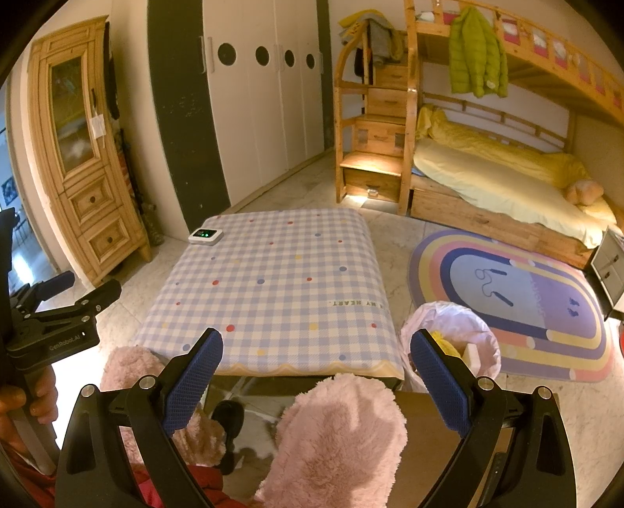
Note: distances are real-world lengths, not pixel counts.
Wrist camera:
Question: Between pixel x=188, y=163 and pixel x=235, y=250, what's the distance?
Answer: 94.0 cm

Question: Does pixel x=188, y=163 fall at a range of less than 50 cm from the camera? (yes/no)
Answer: no

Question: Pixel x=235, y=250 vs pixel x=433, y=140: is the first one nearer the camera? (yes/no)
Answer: yes

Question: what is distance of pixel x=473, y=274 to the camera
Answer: 100.0 cm

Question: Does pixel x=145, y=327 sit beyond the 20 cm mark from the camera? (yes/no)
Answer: yes

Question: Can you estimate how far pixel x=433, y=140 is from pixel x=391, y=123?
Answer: 55.1 cm

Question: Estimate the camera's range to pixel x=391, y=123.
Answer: 147.0 cm

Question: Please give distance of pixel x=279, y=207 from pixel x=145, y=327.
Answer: 136.7 cm

